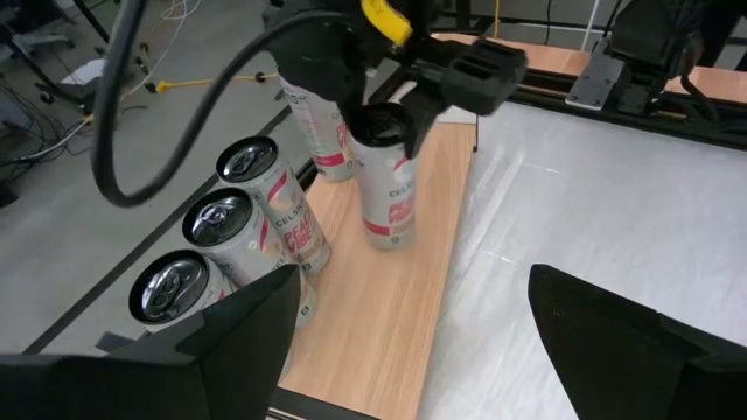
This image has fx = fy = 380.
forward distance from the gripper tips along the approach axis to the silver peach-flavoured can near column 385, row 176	0.215m.
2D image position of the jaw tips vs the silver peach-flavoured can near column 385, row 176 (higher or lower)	Lower.
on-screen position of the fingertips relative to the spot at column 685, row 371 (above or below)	Above.
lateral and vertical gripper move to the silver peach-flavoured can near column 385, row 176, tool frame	Left 0.003m and down 0.025m.
